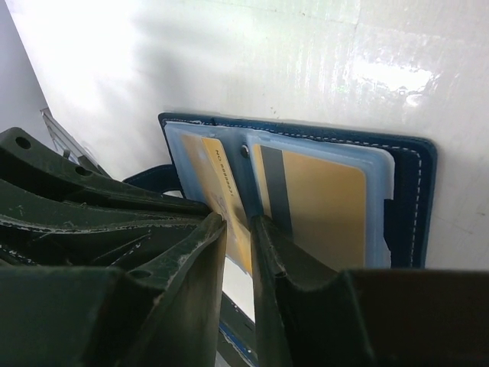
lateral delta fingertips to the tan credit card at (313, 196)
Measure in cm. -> 3.0 right
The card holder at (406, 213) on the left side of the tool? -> No
